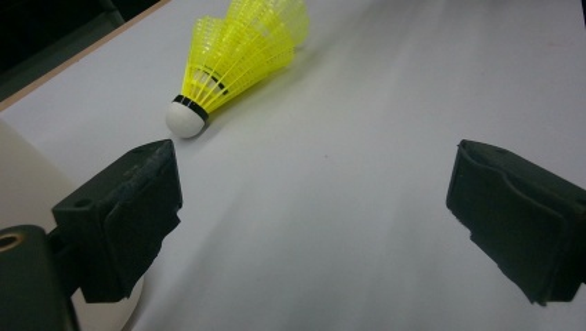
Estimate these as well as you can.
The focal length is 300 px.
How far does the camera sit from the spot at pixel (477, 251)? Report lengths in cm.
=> It's roughly 12.5 cm from the lens.
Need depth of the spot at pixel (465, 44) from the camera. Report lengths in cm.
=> Close to 22.9 cm.
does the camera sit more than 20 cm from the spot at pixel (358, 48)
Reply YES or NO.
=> YES
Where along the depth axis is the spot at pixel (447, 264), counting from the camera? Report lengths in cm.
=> It's roughly 12.4 cm from the lens.
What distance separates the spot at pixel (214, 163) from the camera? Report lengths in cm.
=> The camera is 19.8 cm from the spot at pixel (214, 163).
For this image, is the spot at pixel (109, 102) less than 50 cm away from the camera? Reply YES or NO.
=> YES
